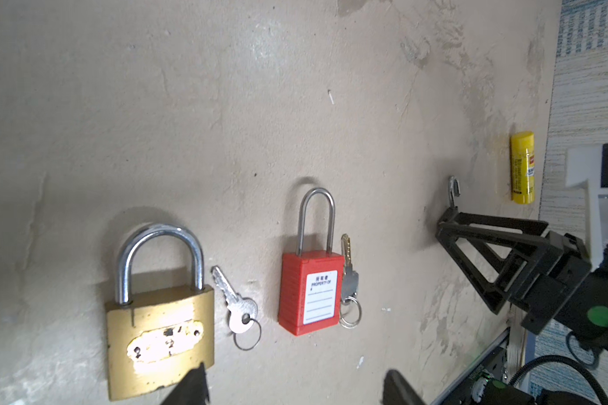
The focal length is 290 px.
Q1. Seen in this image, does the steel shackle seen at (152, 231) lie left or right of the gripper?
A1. left

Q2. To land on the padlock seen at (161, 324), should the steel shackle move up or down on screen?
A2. down

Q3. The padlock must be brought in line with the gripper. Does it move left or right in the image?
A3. right

